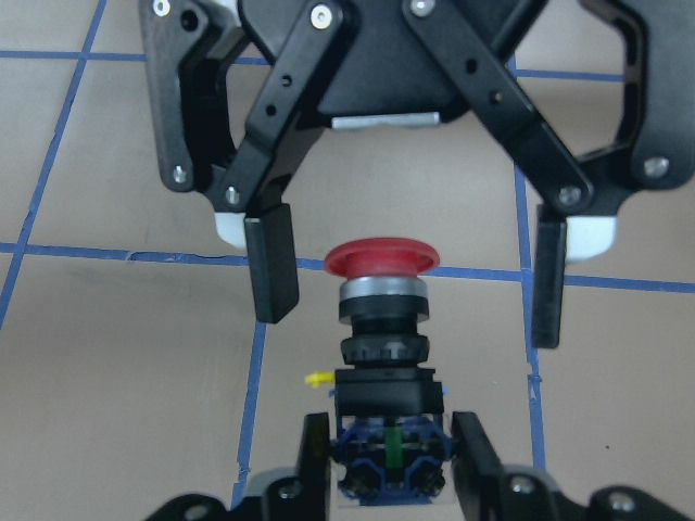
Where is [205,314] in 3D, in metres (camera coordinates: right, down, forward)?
(-0.130, 0.047, 0.453)

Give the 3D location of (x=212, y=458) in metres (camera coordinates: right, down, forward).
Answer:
(-0.112, 0.159, 0.409)

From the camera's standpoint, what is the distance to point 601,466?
1.326ft

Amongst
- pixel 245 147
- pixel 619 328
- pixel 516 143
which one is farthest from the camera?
pixel 619 328

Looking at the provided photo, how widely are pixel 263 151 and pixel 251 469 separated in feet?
1.087

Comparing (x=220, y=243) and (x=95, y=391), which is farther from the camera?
(x=220, y=243)

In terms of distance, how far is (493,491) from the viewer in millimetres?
113

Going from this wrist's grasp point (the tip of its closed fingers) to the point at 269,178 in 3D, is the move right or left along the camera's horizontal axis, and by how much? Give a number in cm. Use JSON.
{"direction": "left", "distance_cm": 3.7}

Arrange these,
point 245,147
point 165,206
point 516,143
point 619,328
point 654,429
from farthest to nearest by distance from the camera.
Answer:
1. point 165,206
2. point 619,328
3. point 654,429
4. point 245,147
5. point 516,143

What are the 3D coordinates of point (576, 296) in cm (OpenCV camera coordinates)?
(20.4, 3.1, 45.7)

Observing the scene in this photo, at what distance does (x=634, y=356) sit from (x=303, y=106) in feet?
1.358

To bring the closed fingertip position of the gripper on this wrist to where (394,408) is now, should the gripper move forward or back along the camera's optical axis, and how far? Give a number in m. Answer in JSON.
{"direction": "back", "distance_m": 0.018}

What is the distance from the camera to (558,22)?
1.892 ft

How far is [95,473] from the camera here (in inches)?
15.95

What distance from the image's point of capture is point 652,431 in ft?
1.357

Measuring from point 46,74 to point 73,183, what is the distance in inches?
5.93

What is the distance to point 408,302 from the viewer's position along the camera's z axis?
0.501ft

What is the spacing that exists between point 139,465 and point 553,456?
0.335 meters

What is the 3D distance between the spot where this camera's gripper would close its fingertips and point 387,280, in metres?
0.052

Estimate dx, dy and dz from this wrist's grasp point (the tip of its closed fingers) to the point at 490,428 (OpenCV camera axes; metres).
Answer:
(0.103, 0.079, 0.255)

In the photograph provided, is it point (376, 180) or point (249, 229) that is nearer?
point (249, 229)

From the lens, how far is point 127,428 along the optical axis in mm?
418

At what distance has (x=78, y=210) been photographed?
49.3cm

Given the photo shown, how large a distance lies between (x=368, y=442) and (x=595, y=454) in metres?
0.348

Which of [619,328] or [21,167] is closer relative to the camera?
[619,328]

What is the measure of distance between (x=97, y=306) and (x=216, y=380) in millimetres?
133

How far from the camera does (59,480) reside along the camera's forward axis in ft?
1.324
